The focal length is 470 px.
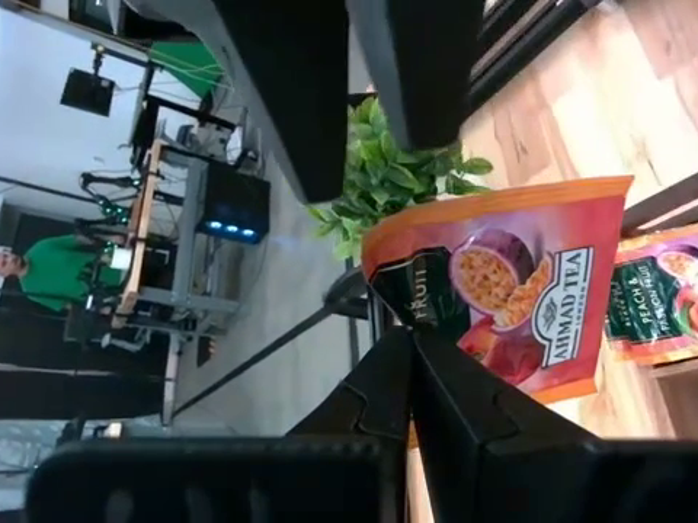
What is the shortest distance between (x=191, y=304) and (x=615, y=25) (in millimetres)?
3227

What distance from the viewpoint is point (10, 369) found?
327.7 centimetres

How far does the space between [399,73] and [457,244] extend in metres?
0.044

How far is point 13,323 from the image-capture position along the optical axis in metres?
3.383

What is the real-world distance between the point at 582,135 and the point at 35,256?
12.324ft

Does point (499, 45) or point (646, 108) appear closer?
point (646, 108)

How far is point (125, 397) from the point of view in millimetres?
3498

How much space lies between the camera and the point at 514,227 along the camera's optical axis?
4.14 inches

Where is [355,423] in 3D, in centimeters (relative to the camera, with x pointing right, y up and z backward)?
(0.1, -2.2, -6.3)

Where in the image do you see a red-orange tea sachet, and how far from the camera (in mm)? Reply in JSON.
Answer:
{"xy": [519, 301], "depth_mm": 112}

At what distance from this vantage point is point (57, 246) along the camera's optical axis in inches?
130.64

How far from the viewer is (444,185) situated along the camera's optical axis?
1.142 ft

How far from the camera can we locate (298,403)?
2657mm

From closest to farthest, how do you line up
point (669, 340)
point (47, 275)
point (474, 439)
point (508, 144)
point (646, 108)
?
point (474, 439), point (669, 340), point (646, 108), point (508, 144), point (47, 275)

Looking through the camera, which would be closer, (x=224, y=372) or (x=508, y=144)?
(x=508, y=144)

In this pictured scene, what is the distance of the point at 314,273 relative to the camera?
8.971 feet

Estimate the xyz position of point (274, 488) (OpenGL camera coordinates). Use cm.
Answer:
(-0.6, -1.7, -3.6)

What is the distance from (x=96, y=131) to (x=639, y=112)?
402.4 centimetres
